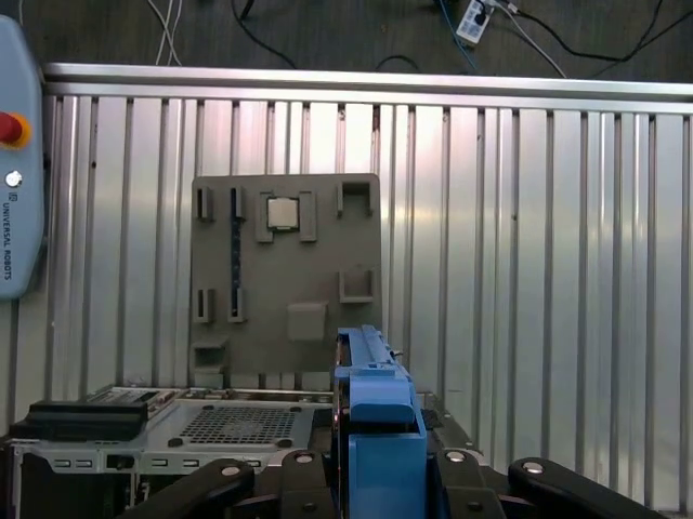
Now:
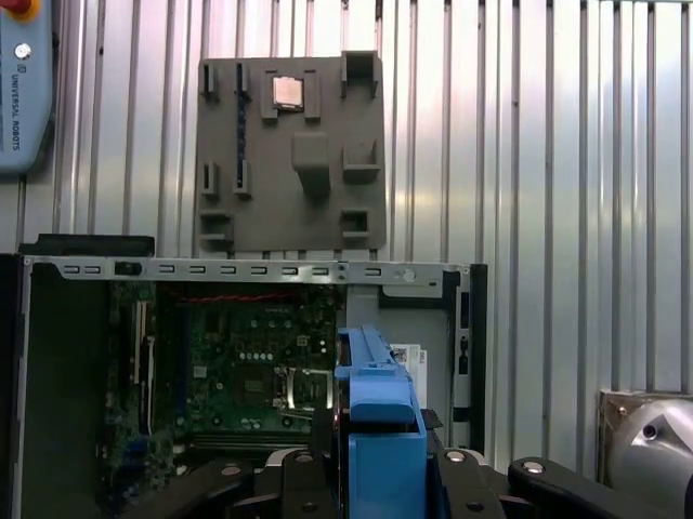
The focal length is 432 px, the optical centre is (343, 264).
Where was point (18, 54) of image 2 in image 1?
[10, 182]
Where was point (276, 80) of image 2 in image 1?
[271, 202]
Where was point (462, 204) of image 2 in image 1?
[461, 323]
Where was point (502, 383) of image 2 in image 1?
hidden
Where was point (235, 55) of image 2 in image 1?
[230, 170]
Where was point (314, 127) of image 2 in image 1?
[310, 247]
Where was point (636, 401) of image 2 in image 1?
out of view
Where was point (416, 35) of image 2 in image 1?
[414, 147]
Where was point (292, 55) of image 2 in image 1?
[288, 168]
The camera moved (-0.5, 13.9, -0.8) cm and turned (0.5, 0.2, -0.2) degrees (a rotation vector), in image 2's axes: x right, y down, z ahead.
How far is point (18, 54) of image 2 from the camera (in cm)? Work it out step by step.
Match in image 1: (10, 182)
Lens distortion: small
Without the rotation = (10, 182) rotated by (-0.5, -0.2, 0.2) degrees = (8, 185)
Disparity in y = 185 - 54 = 131 px
Pixels from centre = 185 - 264 = -79 px
Depth = (focal length · move down - pixels from centre · move ahead) / disparity = (432 · 13.9 - (-79) · (-0.8)) / 131 = (6004.8 - 63.2) / 131 = 5941.6 / 131 = 45.4 cm
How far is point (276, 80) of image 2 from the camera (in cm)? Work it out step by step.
Match in image 1: (271, 202)
Lens distortion: small
Without the rotation = (271, 202) rotated by (-0.5, -0.2, 0.2) degrees = (270, 206)
Disparity in y = 206 - 80 = 126 px
Pixels from centre = 206 - 264 = -58 px
Depth = (focal length · move down - pixels from centre · move ahead) / disparity = (432 · 13.9 - (-58) · (-0.8)) / 126 = (6004.8 - 46.4) / 126 = 5958.4 / 126 = 47.3 cm
